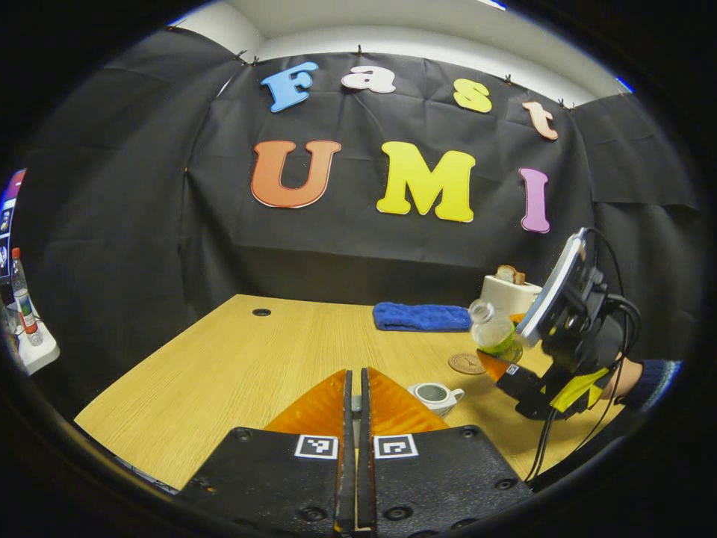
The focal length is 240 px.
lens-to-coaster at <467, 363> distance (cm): 40.9
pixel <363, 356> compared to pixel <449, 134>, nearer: pixel <363, 356>
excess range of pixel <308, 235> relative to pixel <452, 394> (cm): 46.9
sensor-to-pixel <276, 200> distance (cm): 69.4
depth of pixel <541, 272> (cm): 72.8
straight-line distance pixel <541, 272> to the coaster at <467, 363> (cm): 62.2
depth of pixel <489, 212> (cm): 72.1
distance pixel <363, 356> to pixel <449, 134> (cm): 85.2
